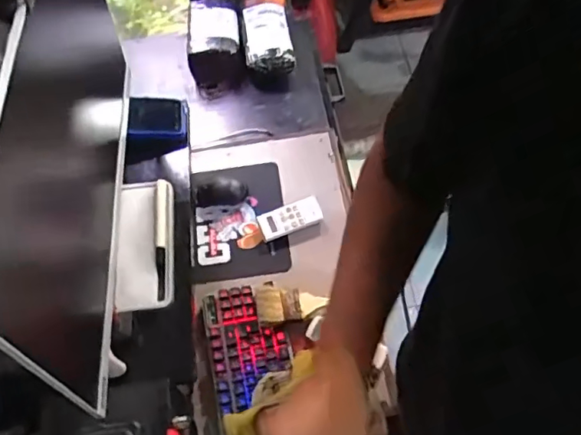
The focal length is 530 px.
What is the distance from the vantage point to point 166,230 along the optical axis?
80.9cm

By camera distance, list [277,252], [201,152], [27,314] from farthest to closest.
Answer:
[201,152] → [277,252] → [27,314]

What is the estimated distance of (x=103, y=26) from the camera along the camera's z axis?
1194 mm

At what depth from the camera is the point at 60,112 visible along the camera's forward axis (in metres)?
1.269

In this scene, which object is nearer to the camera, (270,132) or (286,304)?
(286,304)

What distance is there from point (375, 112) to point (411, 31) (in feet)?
1.479

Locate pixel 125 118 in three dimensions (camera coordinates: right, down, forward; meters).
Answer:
(-0.259, -0.156, 0.829)

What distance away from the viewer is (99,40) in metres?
1.205

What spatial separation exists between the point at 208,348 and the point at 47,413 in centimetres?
24.0

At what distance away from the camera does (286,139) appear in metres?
1.052

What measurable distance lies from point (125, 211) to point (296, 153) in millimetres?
359

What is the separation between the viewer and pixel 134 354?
798mm

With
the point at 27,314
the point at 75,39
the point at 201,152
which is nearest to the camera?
the point at 27,314

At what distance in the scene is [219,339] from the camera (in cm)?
83.6

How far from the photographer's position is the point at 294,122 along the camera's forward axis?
3.980 feet

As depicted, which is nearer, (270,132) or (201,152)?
(201,152)

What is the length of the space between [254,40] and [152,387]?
0.842 meters

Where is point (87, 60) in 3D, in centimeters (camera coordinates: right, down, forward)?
(-46.6, -36.2, 121.3)

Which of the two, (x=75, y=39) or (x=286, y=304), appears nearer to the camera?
(x=286, y=304)

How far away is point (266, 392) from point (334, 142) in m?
0.521

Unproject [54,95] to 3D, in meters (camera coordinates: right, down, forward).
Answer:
(-0.546, -0.282, 1.218)

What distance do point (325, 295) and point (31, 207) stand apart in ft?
1.660

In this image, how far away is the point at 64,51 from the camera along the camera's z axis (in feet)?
3.826
